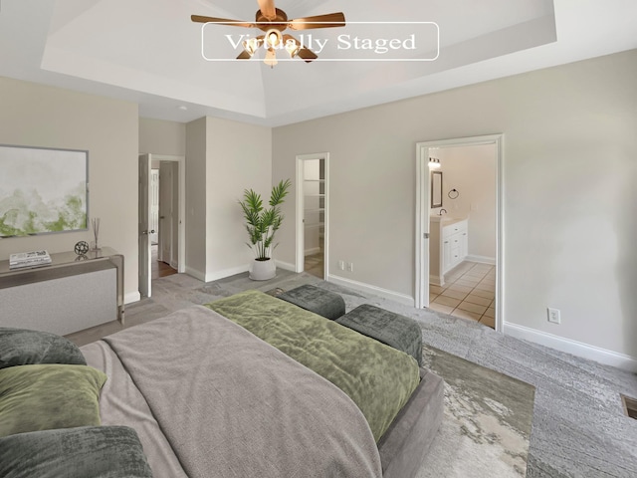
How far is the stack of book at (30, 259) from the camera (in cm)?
270.7
